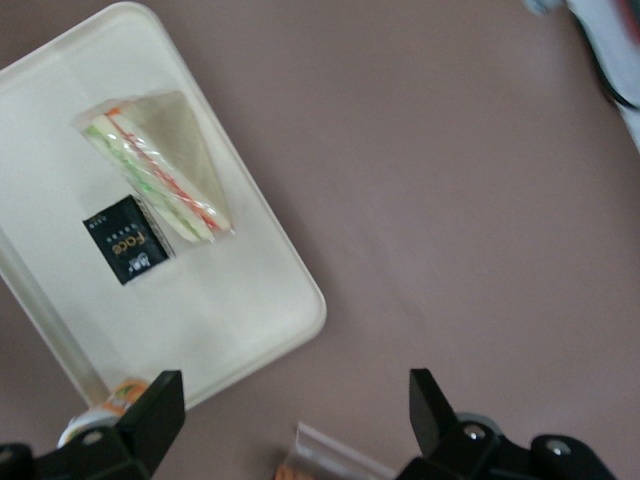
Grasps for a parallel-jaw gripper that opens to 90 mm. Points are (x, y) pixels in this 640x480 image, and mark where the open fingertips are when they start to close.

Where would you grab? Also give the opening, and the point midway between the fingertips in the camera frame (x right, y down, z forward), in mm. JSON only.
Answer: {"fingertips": [[115, 199], [152, 280]], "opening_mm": 89, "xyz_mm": [-192, 0, 387]}

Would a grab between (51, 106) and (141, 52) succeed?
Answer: No

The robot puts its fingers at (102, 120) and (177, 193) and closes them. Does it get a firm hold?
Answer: No

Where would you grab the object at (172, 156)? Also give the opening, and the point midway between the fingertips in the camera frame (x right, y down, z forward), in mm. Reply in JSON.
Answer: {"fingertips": [[76, 136], [159, 97]], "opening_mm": 75, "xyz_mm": [-169, -102, 314]}

